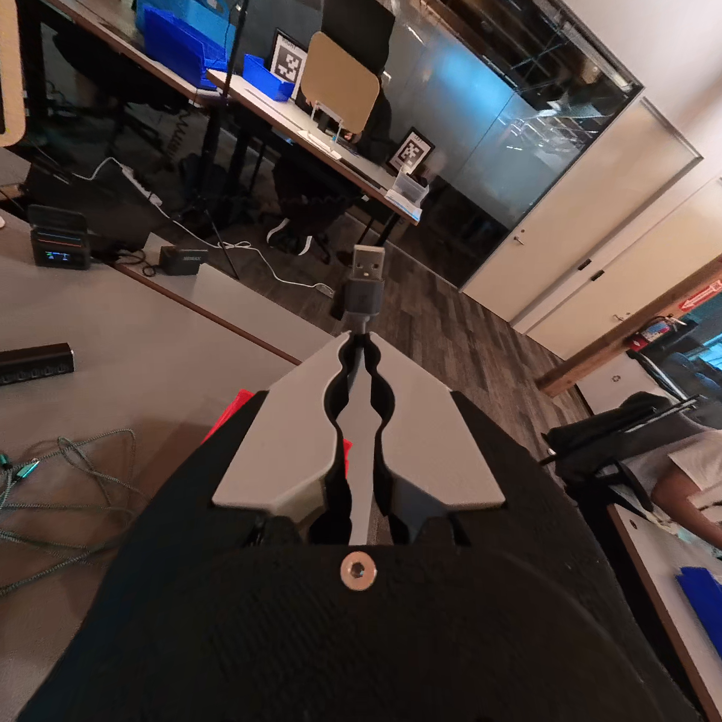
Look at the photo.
**Who's farther from the camera here, the person seen at (695, 480) or the point at (690, 708)?**
person seen at (695, 480)

**Who's farther from the camera here, the point at (702, 209) or the point at (331, 694)?**
point at (702, 209)

**Who's farther from the camera here, the point at (215, 480) or the point at (661, 372)?**
point at (661, 372)

